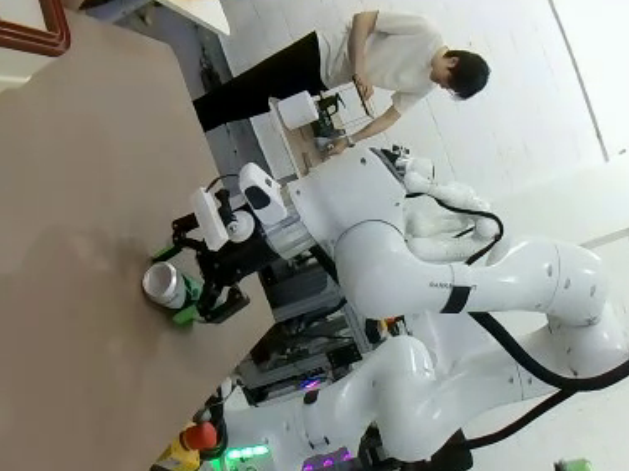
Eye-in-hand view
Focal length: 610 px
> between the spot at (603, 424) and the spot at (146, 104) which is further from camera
The spot at (603, 424).
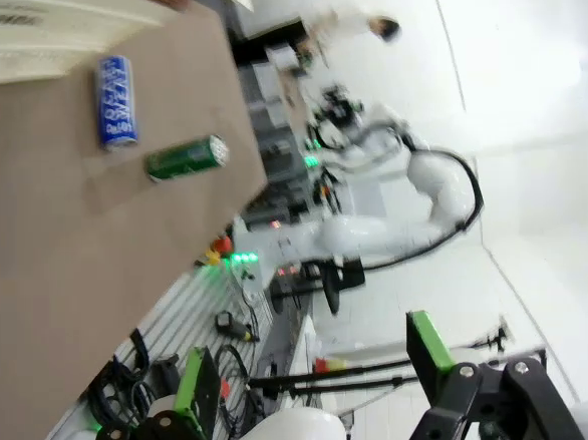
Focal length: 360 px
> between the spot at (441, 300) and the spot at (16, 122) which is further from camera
The spot at (441, 300).
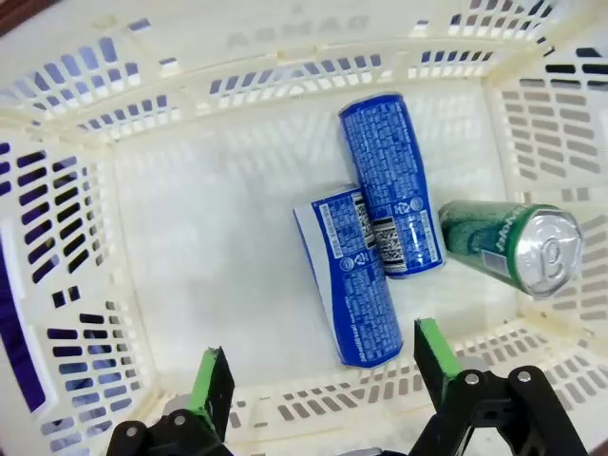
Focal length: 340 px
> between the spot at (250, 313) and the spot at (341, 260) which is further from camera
The spot at (250, 313).
